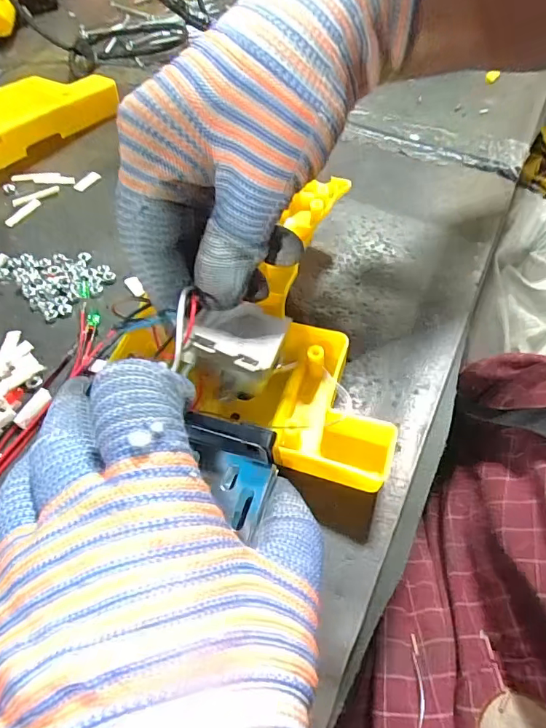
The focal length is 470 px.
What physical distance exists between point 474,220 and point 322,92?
0.19 m

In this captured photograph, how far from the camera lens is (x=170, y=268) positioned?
0.18 metres

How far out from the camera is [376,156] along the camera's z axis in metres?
0.34

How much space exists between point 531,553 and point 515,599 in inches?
1.12

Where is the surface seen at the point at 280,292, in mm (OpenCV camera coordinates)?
(4, -34, 221)

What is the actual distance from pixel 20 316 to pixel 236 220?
0.15 meters

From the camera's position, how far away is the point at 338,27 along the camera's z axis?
0.15 m

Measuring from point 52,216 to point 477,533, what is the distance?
32.2cm

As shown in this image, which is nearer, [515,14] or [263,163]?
[263,163]

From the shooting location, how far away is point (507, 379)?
1.229ft

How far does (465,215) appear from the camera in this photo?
0.30 meters

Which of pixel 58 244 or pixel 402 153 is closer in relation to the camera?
pixel 58 244

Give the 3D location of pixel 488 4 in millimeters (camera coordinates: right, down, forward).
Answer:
(84, -140, 182)

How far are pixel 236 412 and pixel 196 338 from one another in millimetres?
47

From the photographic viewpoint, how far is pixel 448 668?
0.24m

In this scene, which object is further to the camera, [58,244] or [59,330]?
[58,244]

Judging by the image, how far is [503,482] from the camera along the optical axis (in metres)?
0.26

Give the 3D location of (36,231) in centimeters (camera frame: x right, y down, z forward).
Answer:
(-14.5, -8.1, 28.7)

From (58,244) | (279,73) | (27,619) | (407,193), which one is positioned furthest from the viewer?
(407,193)

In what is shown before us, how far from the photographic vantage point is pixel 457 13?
178 millimetres

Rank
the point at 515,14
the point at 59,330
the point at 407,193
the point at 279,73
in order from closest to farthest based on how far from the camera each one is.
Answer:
the point at 279,73 → the point at 515,14 → the point at 59,330 → the point at 407,193

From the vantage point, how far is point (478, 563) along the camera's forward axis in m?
0.26

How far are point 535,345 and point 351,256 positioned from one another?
1062mm
